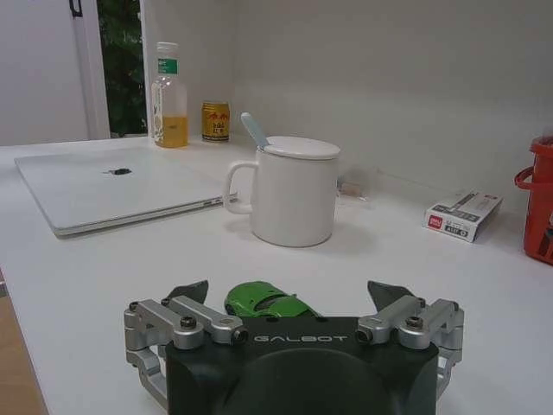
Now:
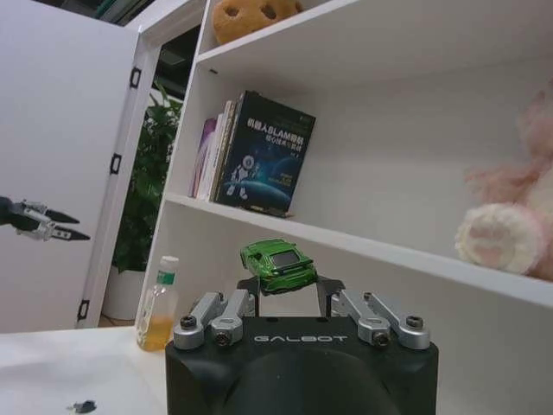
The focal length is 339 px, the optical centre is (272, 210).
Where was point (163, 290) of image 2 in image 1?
[168, 82]
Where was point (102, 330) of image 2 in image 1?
[117, 140]
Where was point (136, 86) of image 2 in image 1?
out of view
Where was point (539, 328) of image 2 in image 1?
out of view
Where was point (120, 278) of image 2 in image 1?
hidden
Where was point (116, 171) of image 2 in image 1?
[80, 14]
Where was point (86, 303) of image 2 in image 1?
hidden
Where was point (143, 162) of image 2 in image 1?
[109, 6]
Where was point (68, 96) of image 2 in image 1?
out of view
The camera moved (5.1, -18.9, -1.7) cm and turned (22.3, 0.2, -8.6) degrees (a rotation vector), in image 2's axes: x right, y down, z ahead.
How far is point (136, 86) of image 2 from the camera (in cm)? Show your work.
In image 1: out of view, so can't triangulate
Depth ≈ 209.0 cm
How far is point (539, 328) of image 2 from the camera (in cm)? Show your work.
In image 1: out of view, so can't triangulate
Depth ≈ 44.8 cm
